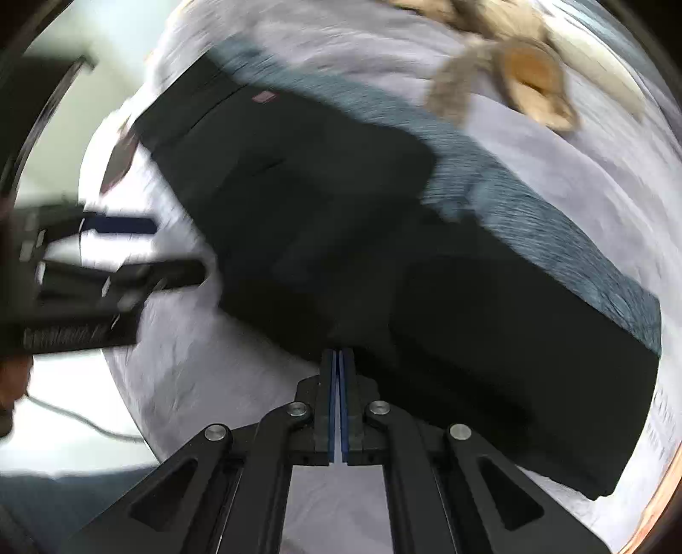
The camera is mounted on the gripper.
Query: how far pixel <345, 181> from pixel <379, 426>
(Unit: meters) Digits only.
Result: 0.148
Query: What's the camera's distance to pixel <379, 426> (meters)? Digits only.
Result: 0.071
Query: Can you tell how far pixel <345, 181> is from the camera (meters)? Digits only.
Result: 0.165
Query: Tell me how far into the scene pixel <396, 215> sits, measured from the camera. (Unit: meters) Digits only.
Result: 0.155
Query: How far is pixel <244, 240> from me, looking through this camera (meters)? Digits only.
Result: 0.172
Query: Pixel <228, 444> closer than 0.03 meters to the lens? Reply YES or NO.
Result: NO
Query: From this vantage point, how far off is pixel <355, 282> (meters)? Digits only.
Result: 0.149
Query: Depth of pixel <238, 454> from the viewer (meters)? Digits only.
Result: 0.061
